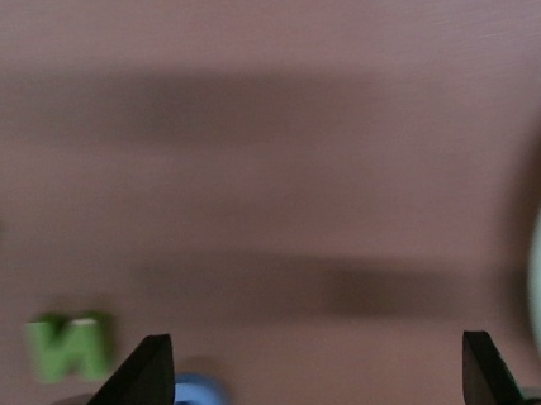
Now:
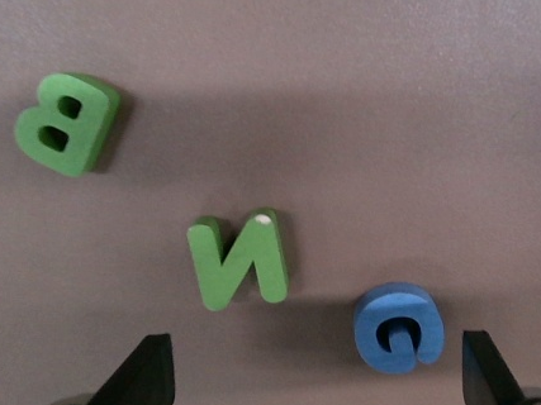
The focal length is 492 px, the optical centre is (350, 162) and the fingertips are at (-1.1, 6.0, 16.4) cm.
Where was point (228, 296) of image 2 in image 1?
[59, 374]
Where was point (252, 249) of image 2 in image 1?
[79, 342]
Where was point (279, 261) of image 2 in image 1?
[97, 352]
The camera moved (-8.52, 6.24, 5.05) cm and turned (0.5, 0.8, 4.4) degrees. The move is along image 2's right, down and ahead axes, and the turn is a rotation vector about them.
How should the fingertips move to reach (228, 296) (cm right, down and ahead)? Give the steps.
In image 1: (59, 374)
Lens distortion: small
Corrected for the turn = (59, 374) rotated by (-0.5, -0.8, -4.4) degrees = (66, 403)
Shift in x = 66 - 228 = -162 px
Pixels from centre = 66 - 350 = -284 px
Depth = (focal length * move right - pixels from centre * move ahead) / shift = (492 * (-8.52) - (-284) * 5.05) / (-162) = (-4191.84 - (-1434.2)) / (-162) = -2757.64 / (-162) = 17.0 cm
Right of the camera = (x - centre x) * depth / focal length = (228 - 350) * 17.0 / 492 = -4.2 cm
Down from the camera = (y - centre y) * depth / focal length = (296 - 162) * 17.0 / 492 = 4.6 cm
Offset = (right, down, depth) - fingertips = (-4.2, 4.6, 17.0) - (-1.1, 6.0, 16.4) = (-3.1, -1.4, 0.6) cm
Would the fingertips close on that exact spot? maybe
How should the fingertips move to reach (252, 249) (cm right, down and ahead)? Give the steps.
In image 1: (79, 342)
Lens distortion: small
Corrected for the turn = (79, 342) rotated by (-0.5, -0.8, -4.4) degrees = (84, 369)
Shift in x = 84 - 252 = -168 px
Pixels from centre = 84 - 350 = -266 px
Depth = (focal length * move right - pixels from centre * move ahead) / shift = (492 * (-8.52) - (-266) * 5.05) / (-168) = (-4191.84 - (-1343.3)) / (-168) = -2848.54 / (-168) = 17.0 cm
Right of the camera = (x - centre x) * depth / focal length = (252 - 350) * 17.0 / 492 = -3.4 cm
Down from the camera = (y - centre y) * depth / focal length = (249 - 162) * 17.0 / 492 = 3.0 cm
Offset = (right, down, depth) - fingertips = (-3.4, 3.0, 17.0) - (-1.1, 6.0, 16.4) = (-2.3, -3.0, 0.6) cm
Would the fingertips close on that exact spot? no
